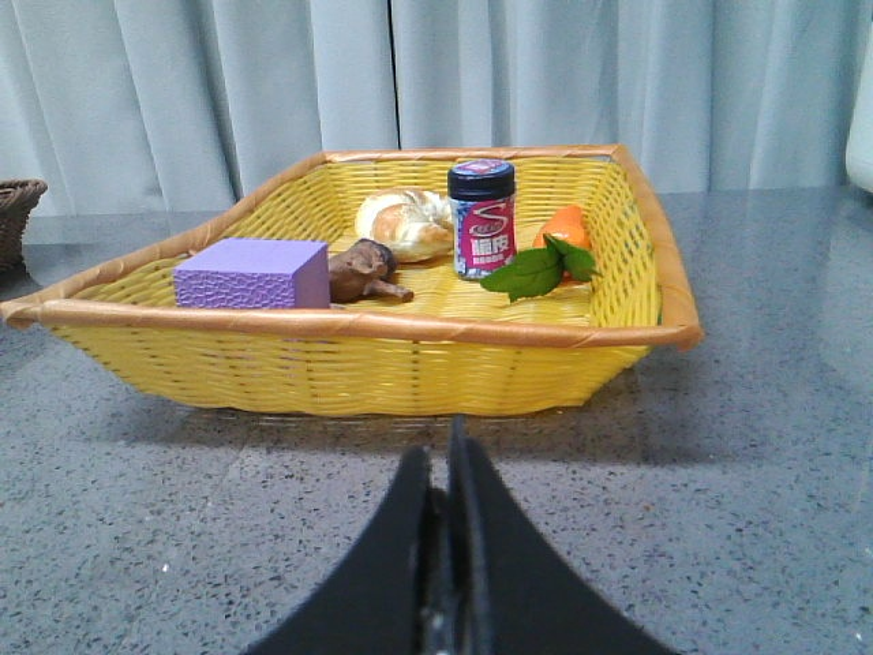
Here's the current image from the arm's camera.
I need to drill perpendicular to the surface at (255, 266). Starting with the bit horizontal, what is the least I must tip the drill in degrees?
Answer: 88
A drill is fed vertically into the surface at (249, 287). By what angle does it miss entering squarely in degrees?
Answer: 87
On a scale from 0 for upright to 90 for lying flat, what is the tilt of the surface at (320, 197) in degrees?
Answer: 25
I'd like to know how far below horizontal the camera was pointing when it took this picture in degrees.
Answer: 23
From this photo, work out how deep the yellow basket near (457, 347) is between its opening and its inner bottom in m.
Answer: 0.068
